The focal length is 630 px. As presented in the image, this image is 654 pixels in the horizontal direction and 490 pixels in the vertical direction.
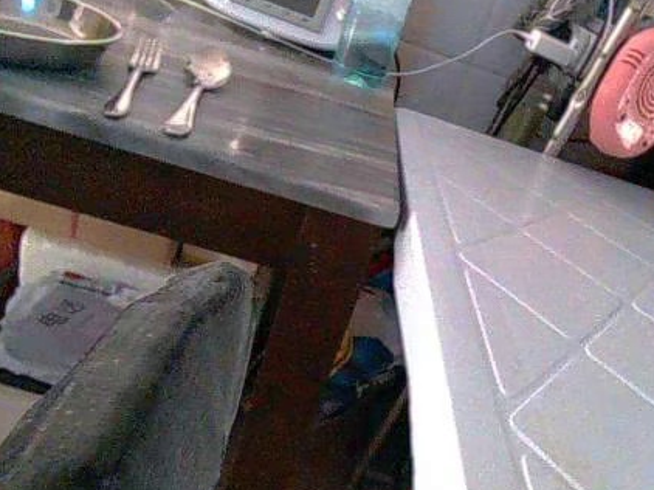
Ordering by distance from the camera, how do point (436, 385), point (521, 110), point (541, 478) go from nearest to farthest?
point (541, 478) < point (436, 385) < point (521, 110)

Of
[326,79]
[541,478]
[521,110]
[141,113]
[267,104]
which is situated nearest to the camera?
[541,478]

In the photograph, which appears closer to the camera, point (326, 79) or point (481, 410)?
point (481, 410)

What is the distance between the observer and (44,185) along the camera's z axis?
0.50 meters

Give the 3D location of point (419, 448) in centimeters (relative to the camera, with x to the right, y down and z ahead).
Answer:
(4.1, 9.1, 27.6)

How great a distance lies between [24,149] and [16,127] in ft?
0.06

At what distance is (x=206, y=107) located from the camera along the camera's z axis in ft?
1.79

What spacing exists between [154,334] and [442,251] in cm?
36.9

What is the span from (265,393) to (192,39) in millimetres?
403

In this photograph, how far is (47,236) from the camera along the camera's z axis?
1.05 meters

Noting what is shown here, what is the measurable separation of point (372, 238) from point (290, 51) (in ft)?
1.36

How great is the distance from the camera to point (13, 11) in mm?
574

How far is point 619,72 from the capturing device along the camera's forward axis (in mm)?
691

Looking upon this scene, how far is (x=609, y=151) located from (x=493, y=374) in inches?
20.74

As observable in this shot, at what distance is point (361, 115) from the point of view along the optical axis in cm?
67.4

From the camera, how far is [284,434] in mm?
620

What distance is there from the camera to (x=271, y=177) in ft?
1.55

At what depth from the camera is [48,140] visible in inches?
18.69

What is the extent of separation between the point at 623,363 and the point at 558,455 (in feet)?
0.39

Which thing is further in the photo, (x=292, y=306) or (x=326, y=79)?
(x=326, y=79)

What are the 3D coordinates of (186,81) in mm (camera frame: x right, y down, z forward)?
(-125, -148, 586)

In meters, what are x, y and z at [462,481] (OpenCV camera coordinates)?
(0.053, 0.093, 0.241)

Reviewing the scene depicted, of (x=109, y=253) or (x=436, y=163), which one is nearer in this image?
(x=436, y=163)
